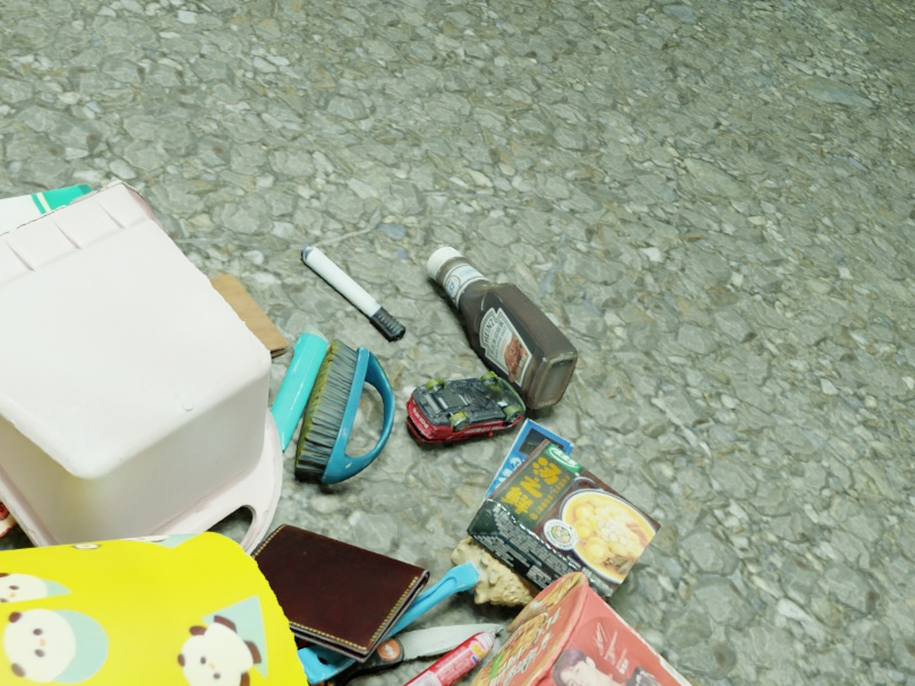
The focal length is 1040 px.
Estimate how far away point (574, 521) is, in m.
0.774
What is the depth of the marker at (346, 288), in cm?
98.7
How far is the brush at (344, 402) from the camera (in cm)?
85.5
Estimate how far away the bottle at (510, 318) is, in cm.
97.7
